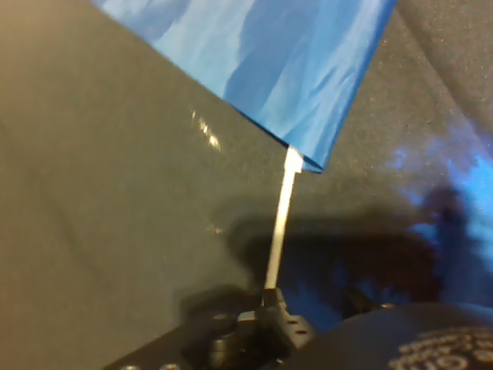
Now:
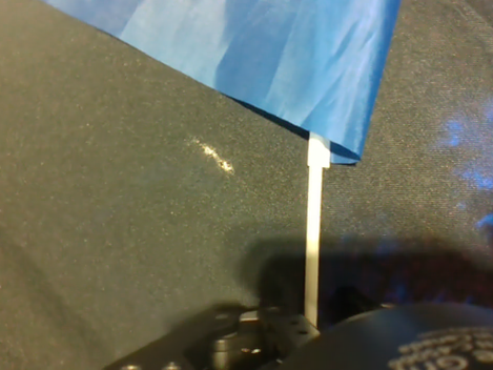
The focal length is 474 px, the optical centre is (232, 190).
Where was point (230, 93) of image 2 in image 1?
[234, 103]
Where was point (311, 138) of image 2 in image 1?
[290, 148]
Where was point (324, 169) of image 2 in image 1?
[296, 173]
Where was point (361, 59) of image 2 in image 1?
[336, 94]
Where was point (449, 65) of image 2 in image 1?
[404, 108]
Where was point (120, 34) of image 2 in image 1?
[155, 41]
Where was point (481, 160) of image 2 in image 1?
[415, 183]
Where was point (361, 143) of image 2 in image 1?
[326, 160]
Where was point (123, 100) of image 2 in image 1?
[150, 95]
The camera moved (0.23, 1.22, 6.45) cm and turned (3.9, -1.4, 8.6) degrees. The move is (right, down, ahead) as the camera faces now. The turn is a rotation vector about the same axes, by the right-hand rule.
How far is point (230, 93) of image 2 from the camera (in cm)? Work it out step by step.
Match in image 1: (234, 103)
Lens distortion: small
Corrected for the turn = (234, 103) rotated by (-3.9, 1.4, -8.6) degrees = (235, 136)
Disparity in y = 136 − 93 = 43 px
Pixels from centre = 136 − 190 = -54 px
Depth = (focal length × move down − pixels from centre × move ahead) / disparity = (474 × 1.22 − (-54) × 6.45) / 43 = (578.28 − (-348.3)) / 43 = 926.58 / 43 = 21.5 cm
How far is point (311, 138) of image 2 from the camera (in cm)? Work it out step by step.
Match in image 1: (290, 148)
Lens distortion: small
Corrected for the turn = (290, 148) rotated by (-3.9, 1.4, -8.6) degrees = (297, 171)
Disparity in y = 171 − 138 = 33 px
Pixels from centre = 171 − 190 = -19 px
Depth = (focal length × move down − pixels from centre × move ahead) / disparity = (474 × 1.22 − (-19) × 6.45) / 33 = (578.28 − (-122.55)) / 33 = 700.83 / 33 = 21.2 cm
